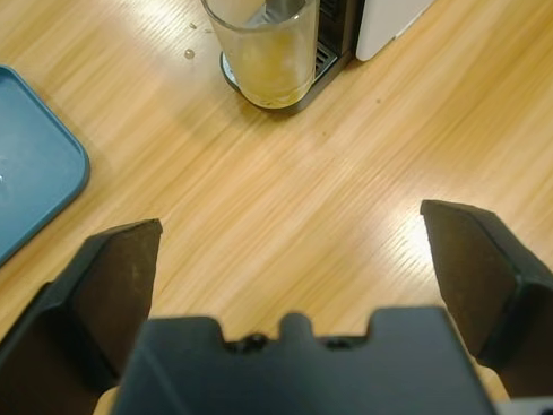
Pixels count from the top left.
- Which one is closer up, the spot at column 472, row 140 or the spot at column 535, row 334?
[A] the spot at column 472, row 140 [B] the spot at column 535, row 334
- B
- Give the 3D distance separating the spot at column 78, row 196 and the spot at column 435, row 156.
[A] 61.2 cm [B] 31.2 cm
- B
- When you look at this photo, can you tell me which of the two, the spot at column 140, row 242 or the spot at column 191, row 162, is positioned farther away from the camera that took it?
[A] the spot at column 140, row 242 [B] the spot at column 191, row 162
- B
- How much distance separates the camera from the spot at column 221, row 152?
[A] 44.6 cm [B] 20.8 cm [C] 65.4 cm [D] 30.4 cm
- D
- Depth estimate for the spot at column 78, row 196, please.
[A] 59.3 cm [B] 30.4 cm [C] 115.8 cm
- B
